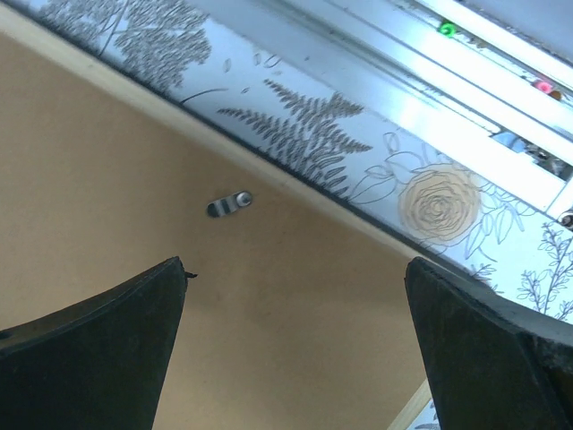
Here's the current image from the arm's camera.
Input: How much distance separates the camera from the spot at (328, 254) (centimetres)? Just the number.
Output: 18.3
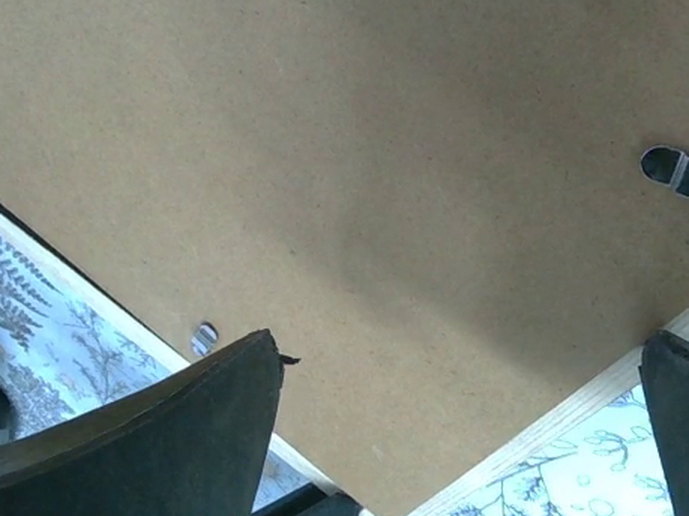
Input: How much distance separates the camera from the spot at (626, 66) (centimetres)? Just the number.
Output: 11.9
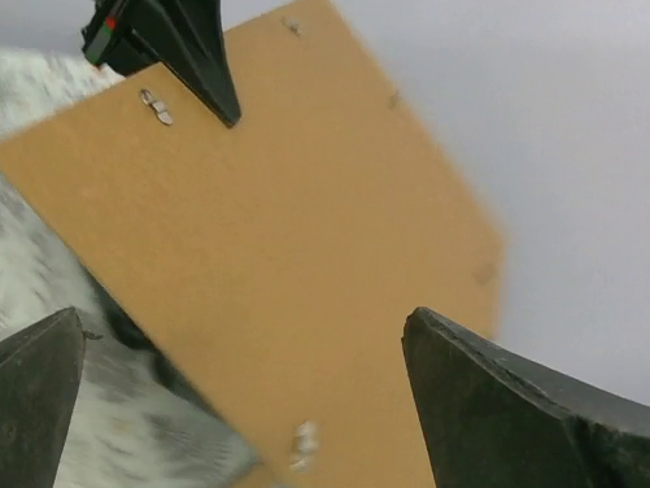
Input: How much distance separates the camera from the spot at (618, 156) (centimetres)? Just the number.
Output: 63.9
